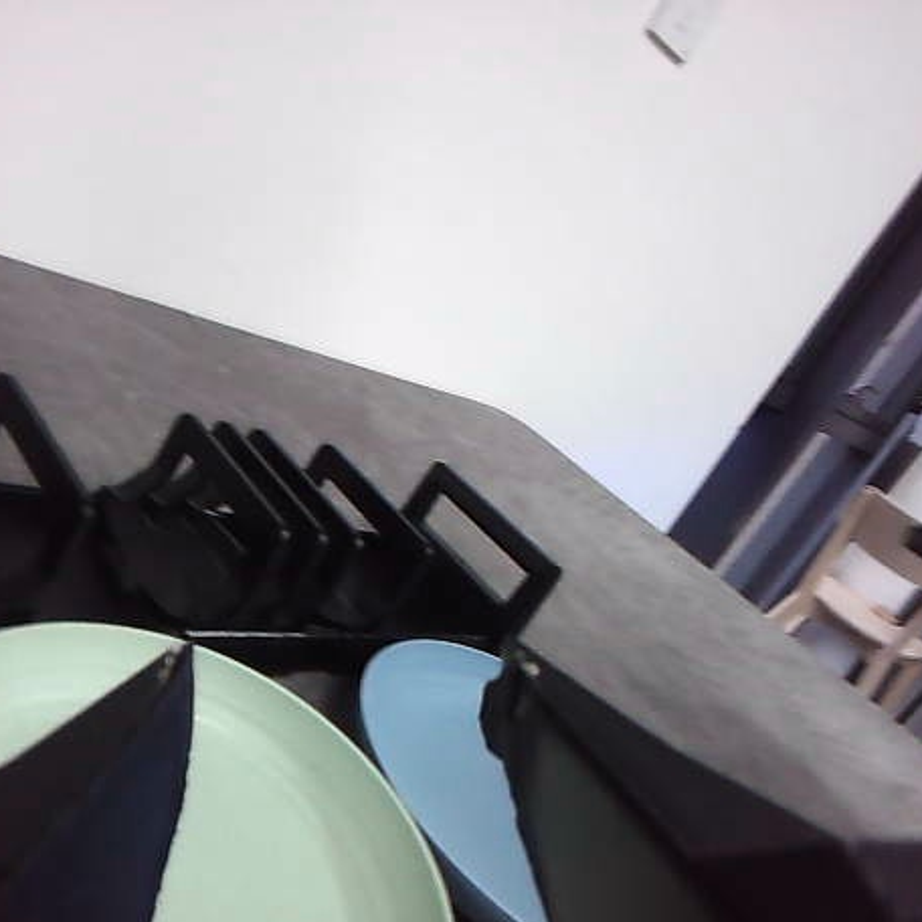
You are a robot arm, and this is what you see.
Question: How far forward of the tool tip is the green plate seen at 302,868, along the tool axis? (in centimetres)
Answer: ~15.0 centimetres

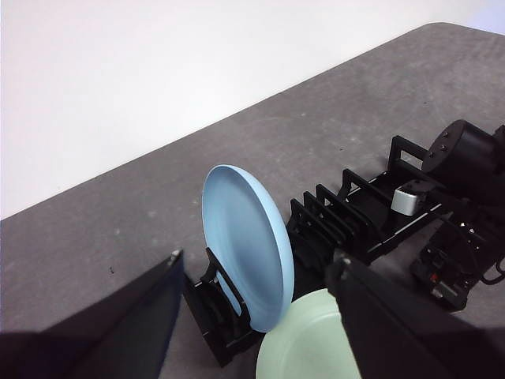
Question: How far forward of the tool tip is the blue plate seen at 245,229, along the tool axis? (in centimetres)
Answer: ~29.7 centimetres

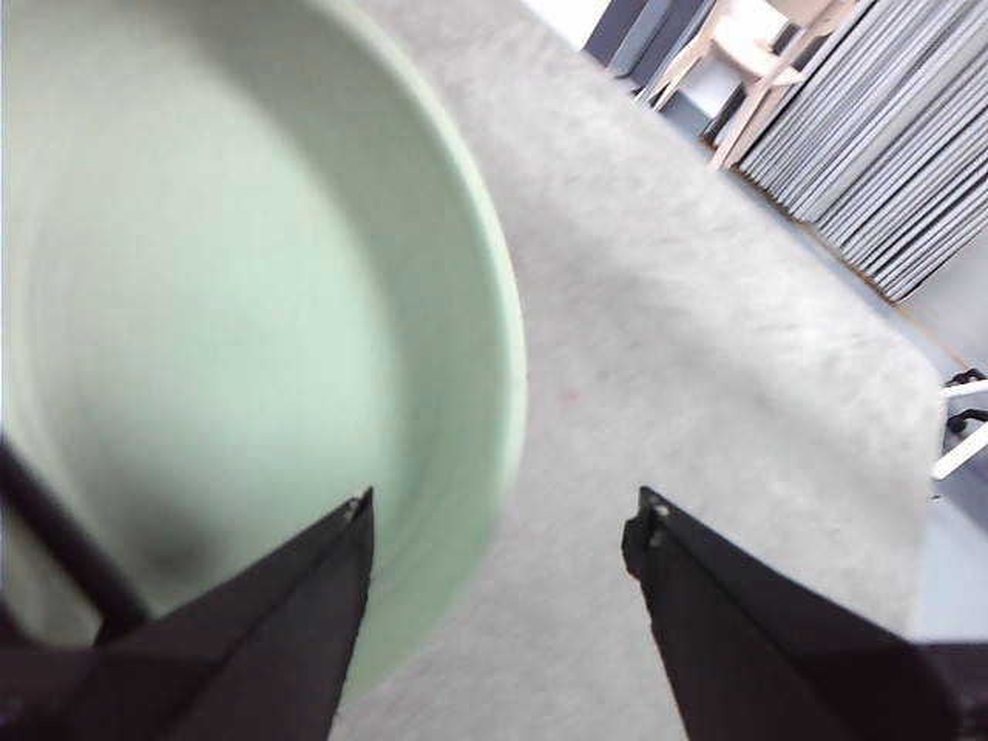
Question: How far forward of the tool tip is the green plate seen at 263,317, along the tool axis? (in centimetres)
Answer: ~8.8 centimetres

